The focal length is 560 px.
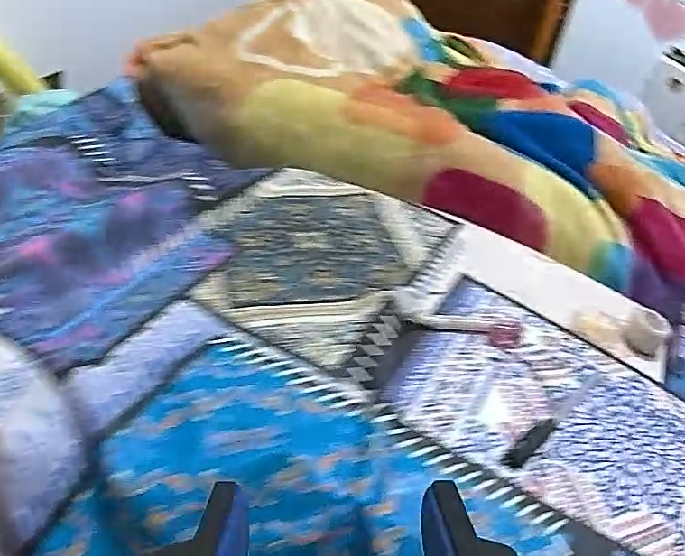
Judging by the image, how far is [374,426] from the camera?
12.18 inches

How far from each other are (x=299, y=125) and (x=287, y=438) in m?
0.395

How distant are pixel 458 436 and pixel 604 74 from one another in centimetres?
209.3

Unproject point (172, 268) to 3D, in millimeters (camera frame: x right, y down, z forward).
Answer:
(-124, -9, 393)

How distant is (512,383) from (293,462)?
16.5 cm

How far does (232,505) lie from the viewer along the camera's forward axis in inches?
3.99

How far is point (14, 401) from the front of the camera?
259 millimetres

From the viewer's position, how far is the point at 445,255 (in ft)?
1.543

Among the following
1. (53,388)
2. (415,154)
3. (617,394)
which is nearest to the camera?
(53,388)

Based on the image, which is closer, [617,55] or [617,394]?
[617,394]

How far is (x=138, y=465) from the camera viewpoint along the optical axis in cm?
26.4

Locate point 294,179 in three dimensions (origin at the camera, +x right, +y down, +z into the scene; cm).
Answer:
(-4.6, -9.8, 53.8)

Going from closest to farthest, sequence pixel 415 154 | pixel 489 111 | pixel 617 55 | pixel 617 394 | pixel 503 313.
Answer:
pixel 617 394 < pixel 503 313 < pixel 415 154 < pixel 489 111 < pixel 617 55

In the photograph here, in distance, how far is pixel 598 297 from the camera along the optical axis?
0.472 meters

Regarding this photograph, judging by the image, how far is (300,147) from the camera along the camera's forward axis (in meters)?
0.591

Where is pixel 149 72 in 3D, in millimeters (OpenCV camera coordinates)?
(-251, -279, 668)

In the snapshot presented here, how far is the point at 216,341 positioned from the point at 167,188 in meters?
0.150

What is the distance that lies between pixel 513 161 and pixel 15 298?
49.4 centimetres

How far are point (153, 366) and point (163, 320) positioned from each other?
0.137 feet

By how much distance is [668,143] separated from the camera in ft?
3.652

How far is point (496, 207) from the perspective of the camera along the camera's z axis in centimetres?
55.6

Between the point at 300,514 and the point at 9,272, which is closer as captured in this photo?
the point at 300,514

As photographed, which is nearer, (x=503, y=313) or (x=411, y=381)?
(x=411, y=381)
